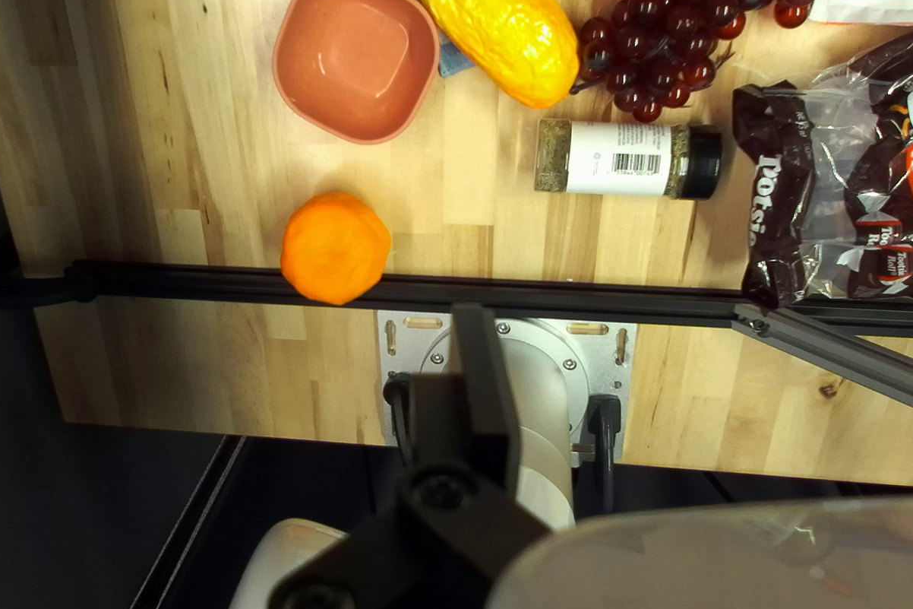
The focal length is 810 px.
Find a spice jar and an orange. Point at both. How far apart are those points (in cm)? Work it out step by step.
Spice jar: at (600, 158), depth: about 47.3 cm
Orange: at (337, 235), depth: about 51.7 cm
Difference across the image: about 16.2 cm
Depth difference = 51.7 - 47.3 = 4.4 cm
Distance = sqrt(difference across the image^2 + depth difference^2) = sqrt(16.2^2 + 4.4^2) = 16.8 cm
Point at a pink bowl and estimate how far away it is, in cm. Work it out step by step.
Pixel: (357, 49)
Edge pixels: (284, 19), (425, 92)
Span in the image = sqrt((425 - 284)^2 + (92 - 19)^2) = 159 px
True span: about 9.6 cm
Distance = focal length * true span / span in the image = 810 * 9.6 / 159 = 48.9 cm
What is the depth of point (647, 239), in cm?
54.1
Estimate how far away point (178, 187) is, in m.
0.58
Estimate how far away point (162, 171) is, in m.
0.57
